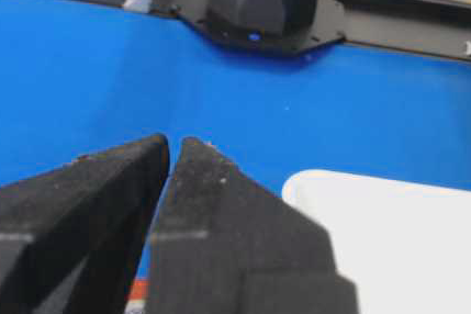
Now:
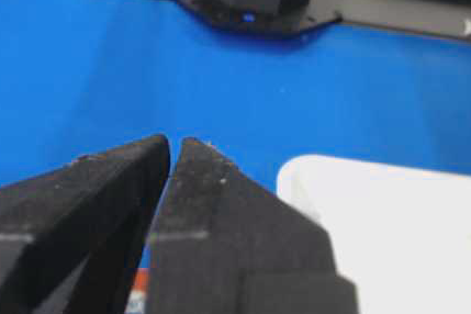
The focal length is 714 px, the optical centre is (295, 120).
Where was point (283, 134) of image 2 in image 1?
[288, 149]
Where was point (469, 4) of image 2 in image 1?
[470, 27]
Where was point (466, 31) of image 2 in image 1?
[467, 52]
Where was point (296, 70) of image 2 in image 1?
[301, 88]
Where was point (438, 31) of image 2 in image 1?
[440, 52]
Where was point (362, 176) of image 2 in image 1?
[365, 189]
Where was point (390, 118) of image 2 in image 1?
[392, 135]
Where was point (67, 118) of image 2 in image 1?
[76, 131]
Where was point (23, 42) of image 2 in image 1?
[33, 58]
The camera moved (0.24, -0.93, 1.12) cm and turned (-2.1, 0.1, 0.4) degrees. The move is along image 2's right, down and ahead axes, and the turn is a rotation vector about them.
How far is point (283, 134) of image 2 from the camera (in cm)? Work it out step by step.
Same point in image 1: (288, 149)
Lens distortion: small
Corrected for the turn = (288, 149) rotated by (2.1, -0.1, -0.4) degrees = (287, 123)
Parallax in y = 123 - 134 = -11 px
Pixels from centre = 123 - 120 = 3 px
Depth = (focal length × move down - pixels from centre × move ahead) / parallax = (714 × (-0.93) - 3 × 1.12) / (-11) = (-664.02 - 3.36) / (-11) = -667.38 / (-11) = 60.7 cm
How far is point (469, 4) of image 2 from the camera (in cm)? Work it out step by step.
Same point in image 1: (470, 27)
Lens distortion: small
Corrected for the turn = (470, 27) rotated by (2.1, -0.1, -0.4) degrees = (469, -1)
Parallax in y = -1 - 4 = -5 px, too small to triangulate
Depth ≈ 88.2 cm
